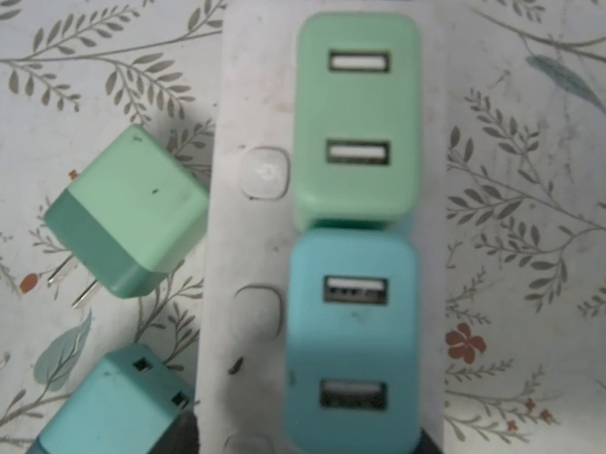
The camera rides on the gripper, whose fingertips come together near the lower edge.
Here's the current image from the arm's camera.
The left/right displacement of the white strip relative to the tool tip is 15 mm left.
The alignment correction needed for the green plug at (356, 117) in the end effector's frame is 13 mm right and 74 mm up.
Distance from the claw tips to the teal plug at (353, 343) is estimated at 43 mm.
